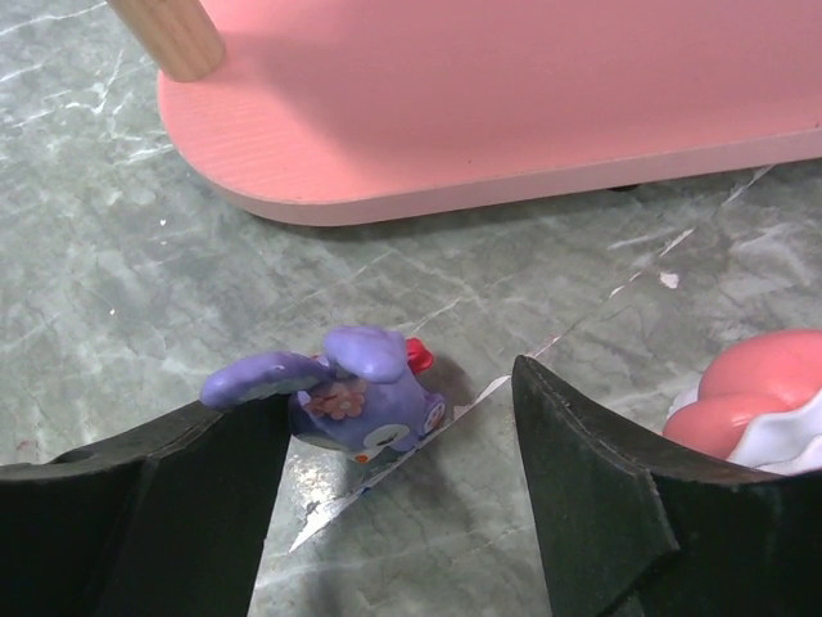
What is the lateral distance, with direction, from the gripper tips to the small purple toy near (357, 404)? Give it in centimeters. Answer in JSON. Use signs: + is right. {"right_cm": -0.9}
